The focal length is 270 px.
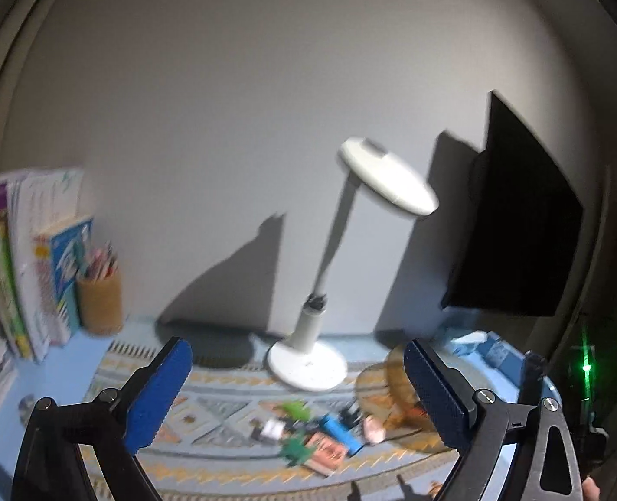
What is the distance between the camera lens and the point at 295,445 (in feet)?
0.947

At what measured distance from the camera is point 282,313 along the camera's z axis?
1.826ft

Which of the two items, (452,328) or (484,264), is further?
(452,328)

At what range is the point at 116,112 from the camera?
34.3cm

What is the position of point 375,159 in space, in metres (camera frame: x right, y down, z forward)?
(0.094, -0.127, 0.350)

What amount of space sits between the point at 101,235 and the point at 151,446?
1.269 feet

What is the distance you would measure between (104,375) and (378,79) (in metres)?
0.741

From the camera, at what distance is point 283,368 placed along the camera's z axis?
17.64 inches

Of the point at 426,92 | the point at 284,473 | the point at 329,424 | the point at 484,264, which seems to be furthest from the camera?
the point at 484,264

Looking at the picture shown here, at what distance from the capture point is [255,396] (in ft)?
1.255

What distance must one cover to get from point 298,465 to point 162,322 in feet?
1.268

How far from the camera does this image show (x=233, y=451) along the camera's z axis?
26.7 cm

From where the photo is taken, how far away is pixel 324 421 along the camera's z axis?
335 mm

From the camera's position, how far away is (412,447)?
1.069ft

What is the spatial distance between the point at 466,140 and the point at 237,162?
0.555 m

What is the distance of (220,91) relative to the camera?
39.1cm

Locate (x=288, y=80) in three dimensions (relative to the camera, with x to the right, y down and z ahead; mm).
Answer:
(-32, -311, 416)

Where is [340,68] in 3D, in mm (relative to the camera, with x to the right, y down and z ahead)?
(67, -356, 430)

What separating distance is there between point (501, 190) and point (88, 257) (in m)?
0.866

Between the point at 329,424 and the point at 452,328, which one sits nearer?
the point at 329,424

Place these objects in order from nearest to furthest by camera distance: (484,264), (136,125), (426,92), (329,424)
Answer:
(329,424)
(136,125)
(426,92)
(484,264)

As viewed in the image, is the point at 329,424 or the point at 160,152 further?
the point at 160,152

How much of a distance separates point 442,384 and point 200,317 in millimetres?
518
